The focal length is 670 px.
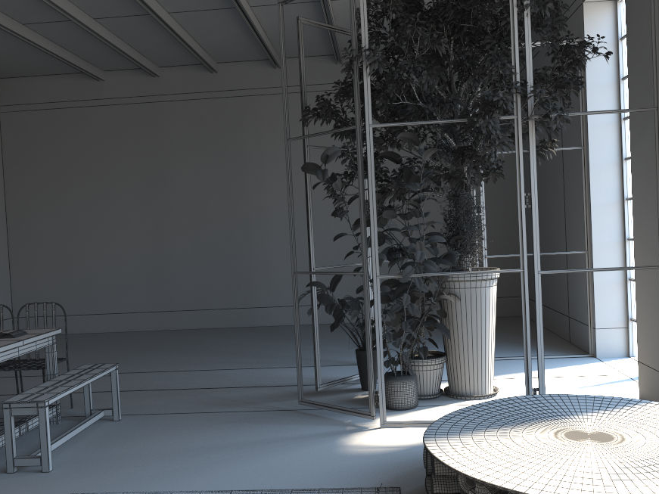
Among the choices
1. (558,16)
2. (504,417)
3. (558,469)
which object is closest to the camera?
(558,469)

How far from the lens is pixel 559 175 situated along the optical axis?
830cm

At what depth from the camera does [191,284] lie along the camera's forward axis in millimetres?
11061

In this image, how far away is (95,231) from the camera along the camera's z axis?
1116cm

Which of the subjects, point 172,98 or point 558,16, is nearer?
point 558,16

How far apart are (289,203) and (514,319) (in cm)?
594

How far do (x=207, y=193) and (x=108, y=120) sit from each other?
6.72 feet

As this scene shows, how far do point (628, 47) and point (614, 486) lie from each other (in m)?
3.83

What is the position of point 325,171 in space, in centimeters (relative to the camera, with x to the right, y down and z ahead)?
(-3, -55, 488)

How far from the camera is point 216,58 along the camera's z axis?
35.0 feet

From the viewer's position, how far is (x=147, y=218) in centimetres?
1109

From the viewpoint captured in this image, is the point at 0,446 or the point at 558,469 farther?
the point at 0,446

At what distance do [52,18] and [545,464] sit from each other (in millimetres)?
7941

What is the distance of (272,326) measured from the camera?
35.9 ft

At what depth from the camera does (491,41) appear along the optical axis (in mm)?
5316

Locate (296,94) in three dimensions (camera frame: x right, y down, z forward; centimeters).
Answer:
(-54, -245, 1085)

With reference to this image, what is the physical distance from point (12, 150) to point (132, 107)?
7.12 ft

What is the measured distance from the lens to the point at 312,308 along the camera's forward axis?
6020mm

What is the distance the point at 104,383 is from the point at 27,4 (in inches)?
178

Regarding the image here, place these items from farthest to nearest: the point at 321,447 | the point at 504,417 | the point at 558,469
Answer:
the point at 321,447 → the point at 504,417 → the point at 558,469

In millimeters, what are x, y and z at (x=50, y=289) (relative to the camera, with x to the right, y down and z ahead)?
(-4687, 712, 11245)

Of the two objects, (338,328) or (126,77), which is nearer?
(338,328)

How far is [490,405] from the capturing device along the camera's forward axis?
412cm
